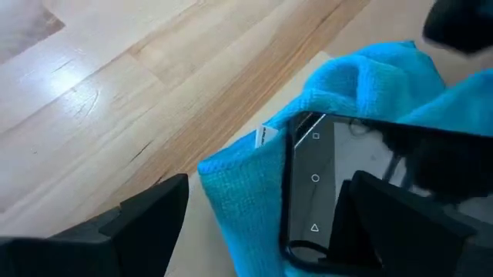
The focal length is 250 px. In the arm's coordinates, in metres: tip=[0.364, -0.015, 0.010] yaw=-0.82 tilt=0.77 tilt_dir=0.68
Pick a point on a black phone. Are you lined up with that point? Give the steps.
Black phone: pixel (316, 181)
Where the gripper would land if it went straight down: (270, 186)
Offset right in the image ≈ 0.021 m
Offset up in the image ≈ 0.002 m
Image right, in the arm's axes = (cos(yaw), sin(yaw)) = (cos(-0.82), sin(-0.82)) = (0.682, -0.731)
Image up, in the arm's axes = (-sin(yaw), cos(yaw)) = (0.731, 0.682)
Move = offset right * image right + offset up * image up = 0.021 * (0.682, -0.731) + 0.002 * (0.731, 0.682) = (0.016, -0.014) m
Goal = tip + move = (0.364, -0.015) + (0.016, -0.014) = (0.380, -0.029) m
Distance to move = sqrt(0.016^2 + (-0.014)^2) = 0.021 m
Lined up (within 0.02 m)? 0.021 >= 0.02, so no
